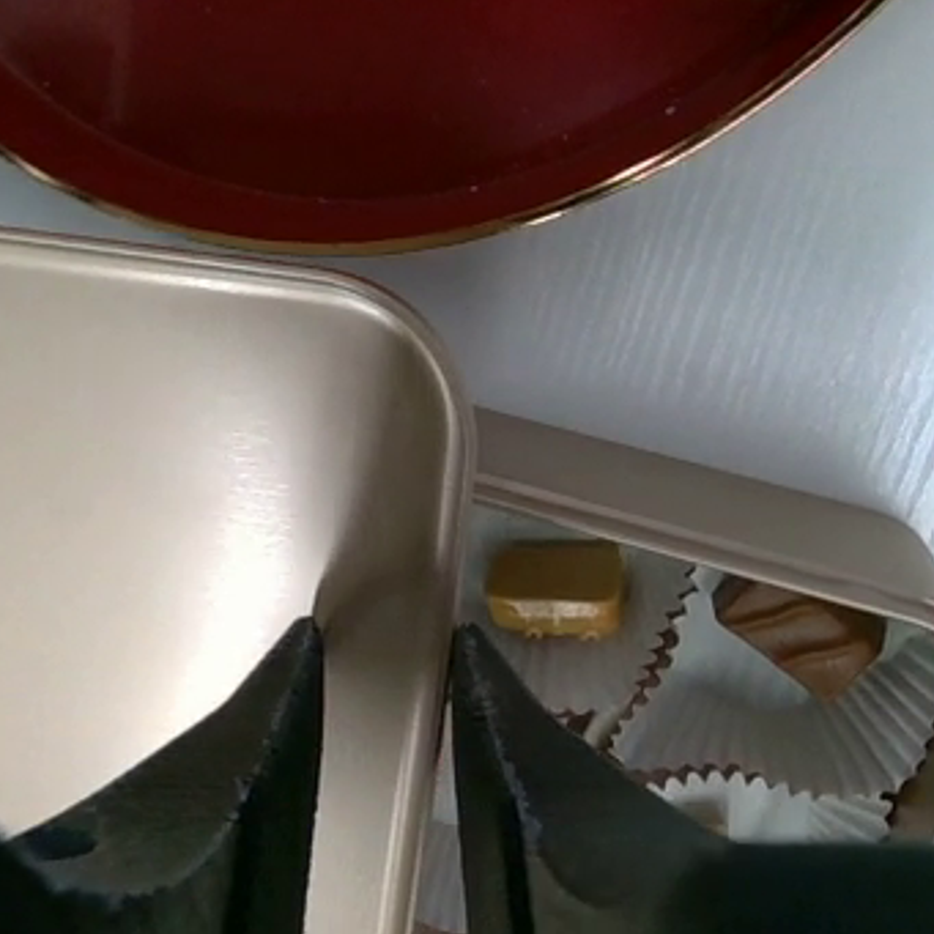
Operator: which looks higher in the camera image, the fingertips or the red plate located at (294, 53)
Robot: The red plate located at (294, 53) is higher in the camera image.
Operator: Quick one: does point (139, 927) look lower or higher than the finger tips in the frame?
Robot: Point (139, 927) is lower in the frame.
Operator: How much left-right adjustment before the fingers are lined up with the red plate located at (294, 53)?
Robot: For the red plate: 2 centimeters to the left.
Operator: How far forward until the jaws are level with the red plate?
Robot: Roughly 15 centimeters.
